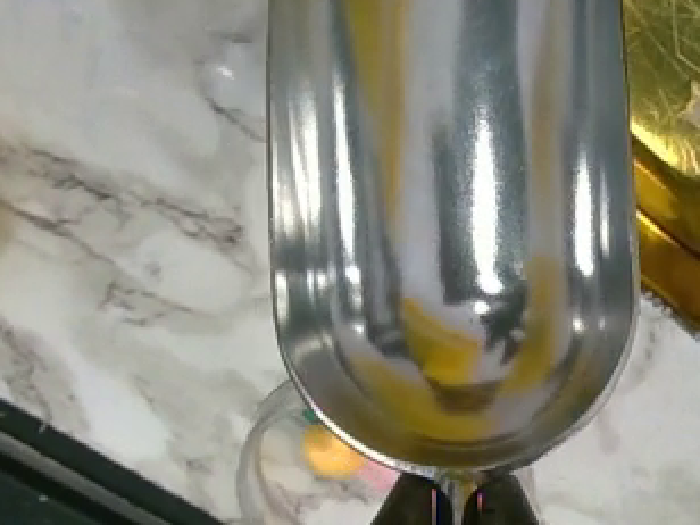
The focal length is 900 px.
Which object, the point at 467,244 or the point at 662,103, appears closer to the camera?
the point at 467,244

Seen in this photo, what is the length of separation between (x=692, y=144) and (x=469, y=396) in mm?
148

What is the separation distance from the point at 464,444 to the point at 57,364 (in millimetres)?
240

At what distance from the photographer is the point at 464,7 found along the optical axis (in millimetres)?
113

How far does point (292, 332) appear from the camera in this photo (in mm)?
124

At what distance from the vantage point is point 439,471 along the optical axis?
0.396 feet

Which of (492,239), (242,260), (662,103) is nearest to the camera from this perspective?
(492,239)

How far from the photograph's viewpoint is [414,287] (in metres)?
0.12

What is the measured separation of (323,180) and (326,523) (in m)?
0.24

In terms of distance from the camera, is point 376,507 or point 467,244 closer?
point 467,244

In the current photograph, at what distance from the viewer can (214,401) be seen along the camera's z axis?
321 millimetres

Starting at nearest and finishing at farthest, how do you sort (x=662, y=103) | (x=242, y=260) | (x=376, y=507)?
(x=662, y=103)
(x=242, y=260)
(x=376, y=507)

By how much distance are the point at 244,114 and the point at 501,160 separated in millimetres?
162

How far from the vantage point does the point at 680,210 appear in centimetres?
24.2

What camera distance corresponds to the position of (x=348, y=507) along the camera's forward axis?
332 mm

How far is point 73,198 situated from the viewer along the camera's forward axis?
294 mm

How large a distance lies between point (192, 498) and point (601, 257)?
263mm

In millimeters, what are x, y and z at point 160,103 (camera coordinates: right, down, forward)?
(-52, -44, 271)

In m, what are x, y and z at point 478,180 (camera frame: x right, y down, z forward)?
(0.017, -0.010, 0.115)

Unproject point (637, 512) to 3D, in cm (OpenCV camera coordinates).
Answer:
(10.3, 8.9, 30.3)

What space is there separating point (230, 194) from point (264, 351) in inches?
2.20

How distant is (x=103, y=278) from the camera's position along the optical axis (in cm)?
30.6

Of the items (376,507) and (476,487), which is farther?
(376,507)
